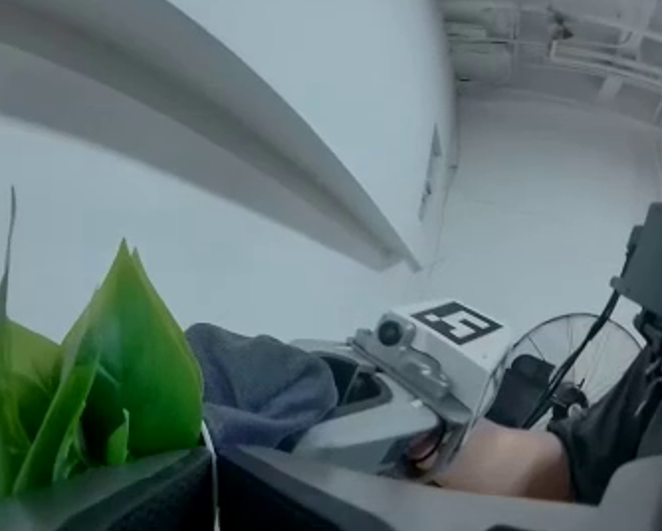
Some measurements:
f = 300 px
Query: The spot at (441, 179) or the leaf at (153, 375): which one is farther away from the camera?
Result: The spot at (441, 179) is the farther one.
Query: Tell me the distance from the viewpoint to the spot at (4, 218).
Result: Its depth is about 23.1 cm.
Query: I'd like to know the distance between the leaf at (153, 375) and the spot at (433, 312).
Result: That's roughly 21.3 cm.
Query: Estimate, in the real 3D scene, the distance from the spot at (441, 179) to the spot at (326, 353).
Result: Best guess: 232.8 cm.
Query: If I'm looking through this camera, how far away is the spot at (433, 312)?
Result: 24.6 cm.
